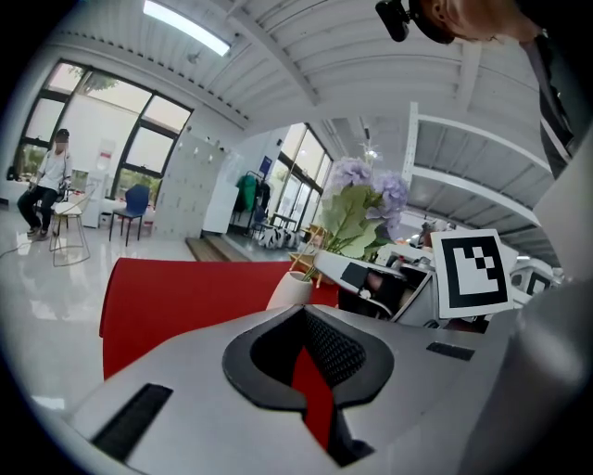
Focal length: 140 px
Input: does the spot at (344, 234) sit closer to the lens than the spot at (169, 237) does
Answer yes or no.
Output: Yes.
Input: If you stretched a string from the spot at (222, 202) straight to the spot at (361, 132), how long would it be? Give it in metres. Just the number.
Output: 5.22
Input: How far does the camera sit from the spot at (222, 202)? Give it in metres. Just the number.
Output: 2.49
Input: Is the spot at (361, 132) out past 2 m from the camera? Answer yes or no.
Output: Yes.
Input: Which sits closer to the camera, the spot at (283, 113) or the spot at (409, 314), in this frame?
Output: spot at (409, 314)
